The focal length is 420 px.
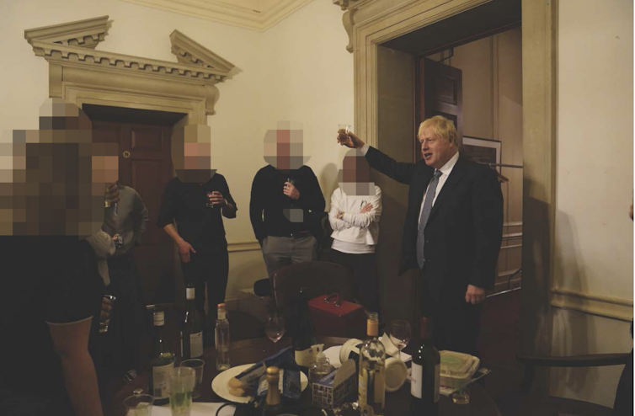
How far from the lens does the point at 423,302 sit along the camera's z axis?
245cm

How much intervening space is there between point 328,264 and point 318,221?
2.75 feet

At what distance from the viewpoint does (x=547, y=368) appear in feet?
7.52

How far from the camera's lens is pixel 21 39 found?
358cm

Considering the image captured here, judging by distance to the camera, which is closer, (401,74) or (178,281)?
(401,74)

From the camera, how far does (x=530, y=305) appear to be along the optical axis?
2338 millimetres

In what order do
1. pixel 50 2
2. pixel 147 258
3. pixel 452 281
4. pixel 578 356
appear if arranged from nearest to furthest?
1. pixel 578 356
2. pixel 452 281
3. pixel 50 2
4. pixel 147 258

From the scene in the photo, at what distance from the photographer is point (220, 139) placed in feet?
15.0

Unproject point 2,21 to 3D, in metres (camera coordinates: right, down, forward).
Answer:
(-2.61, -1.54, 3.49)

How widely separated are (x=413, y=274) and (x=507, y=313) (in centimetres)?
162

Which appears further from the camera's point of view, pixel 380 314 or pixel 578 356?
pixel 380 314

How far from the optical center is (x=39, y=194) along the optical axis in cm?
96

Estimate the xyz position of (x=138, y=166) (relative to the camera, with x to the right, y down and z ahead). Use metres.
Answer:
(-1.89, -0.44, 4.45)

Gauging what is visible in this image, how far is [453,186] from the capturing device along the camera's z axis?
7.29 ft

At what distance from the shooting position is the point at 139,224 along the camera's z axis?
2.78m

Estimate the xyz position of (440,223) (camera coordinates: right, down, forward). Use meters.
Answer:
(0.65, 0.08, 2.23)

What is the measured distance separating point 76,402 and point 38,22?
378 centimetres

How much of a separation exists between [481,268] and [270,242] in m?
1.62

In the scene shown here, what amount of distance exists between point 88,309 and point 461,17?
2752mm

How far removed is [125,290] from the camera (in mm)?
2535

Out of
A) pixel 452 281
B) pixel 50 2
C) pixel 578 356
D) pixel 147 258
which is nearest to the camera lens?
pixel 578 356

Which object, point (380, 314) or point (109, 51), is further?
point (109, 51)

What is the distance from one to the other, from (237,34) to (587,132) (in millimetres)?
3689
